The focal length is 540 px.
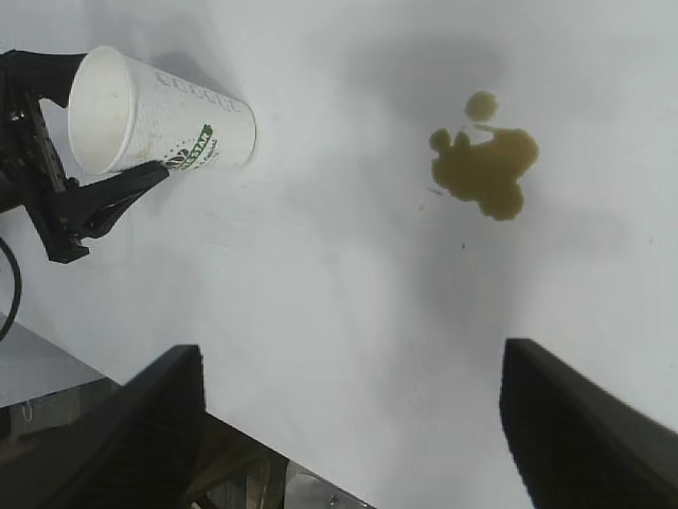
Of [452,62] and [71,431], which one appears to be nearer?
[71,431]

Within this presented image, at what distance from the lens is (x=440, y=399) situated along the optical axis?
347 millimetres

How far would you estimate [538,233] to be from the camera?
310 mm

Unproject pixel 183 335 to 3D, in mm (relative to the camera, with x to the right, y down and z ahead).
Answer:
(-141, 82, 485)

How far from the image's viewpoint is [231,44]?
441mm

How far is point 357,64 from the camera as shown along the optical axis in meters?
0.373

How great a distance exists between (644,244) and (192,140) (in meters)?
0.273

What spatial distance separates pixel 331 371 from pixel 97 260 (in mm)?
299

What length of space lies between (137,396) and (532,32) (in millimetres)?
293

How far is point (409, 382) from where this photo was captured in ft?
1.178

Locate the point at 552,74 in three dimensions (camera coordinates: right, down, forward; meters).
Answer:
(0.116, -0.093, 0.302)

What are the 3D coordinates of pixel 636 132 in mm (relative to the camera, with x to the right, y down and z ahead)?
(150, -57, 280)

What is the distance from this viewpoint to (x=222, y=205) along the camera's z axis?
45.2cm

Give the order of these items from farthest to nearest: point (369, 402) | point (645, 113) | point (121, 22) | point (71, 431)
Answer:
1. point (121, 22)
2. point (369, 402)
3. point (645, 113)
4. point (71, 431)

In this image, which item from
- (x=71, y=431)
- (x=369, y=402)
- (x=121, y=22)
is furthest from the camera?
(x=121, y=22)

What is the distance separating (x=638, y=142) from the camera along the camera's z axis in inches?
11.01

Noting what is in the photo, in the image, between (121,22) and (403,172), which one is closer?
(403,172)

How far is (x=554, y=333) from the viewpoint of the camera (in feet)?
1.007

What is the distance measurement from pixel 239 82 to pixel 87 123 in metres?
0.136

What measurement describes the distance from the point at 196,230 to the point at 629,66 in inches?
13.50

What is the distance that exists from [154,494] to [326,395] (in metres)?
0.311

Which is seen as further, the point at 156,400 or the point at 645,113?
the point at 645,113

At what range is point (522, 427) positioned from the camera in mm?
110
